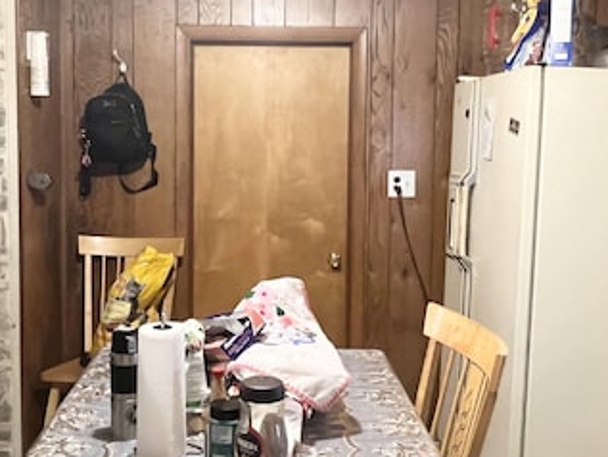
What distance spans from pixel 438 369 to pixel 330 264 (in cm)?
69

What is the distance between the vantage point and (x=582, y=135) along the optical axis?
8.13 feet

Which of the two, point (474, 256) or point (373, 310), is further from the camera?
point (373, 310)

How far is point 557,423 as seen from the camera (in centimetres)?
264

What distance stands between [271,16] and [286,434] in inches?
94.5

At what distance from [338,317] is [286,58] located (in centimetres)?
124

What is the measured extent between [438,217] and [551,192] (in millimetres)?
1018

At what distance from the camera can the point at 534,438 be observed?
264cm

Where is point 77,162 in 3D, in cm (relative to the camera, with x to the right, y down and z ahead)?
(-104, -31, 342)

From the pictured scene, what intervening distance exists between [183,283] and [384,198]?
1.02 m

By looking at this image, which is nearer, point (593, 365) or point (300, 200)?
point (593, 365)

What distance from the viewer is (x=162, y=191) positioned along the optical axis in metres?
3.45

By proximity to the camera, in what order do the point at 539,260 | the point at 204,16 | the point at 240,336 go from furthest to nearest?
the point at 204,16 → the point at 539,260 → the point at 240,336

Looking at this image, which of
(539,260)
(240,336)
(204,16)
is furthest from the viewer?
(204,16)

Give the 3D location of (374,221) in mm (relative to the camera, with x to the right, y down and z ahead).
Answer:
(328, -34, 3493)

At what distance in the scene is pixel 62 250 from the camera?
3426 millimetres

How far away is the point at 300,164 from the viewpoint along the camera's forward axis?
350 centimetres

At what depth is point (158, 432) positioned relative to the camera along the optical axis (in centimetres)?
146

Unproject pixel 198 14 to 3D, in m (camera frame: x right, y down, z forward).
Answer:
(-0.48, -0.97, 3.35)

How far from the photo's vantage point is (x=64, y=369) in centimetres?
311

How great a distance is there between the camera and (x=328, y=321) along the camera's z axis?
11.8 feet

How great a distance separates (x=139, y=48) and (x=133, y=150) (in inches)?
18.6

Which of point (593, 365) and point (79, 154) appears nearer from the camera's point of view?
point (593, 365)
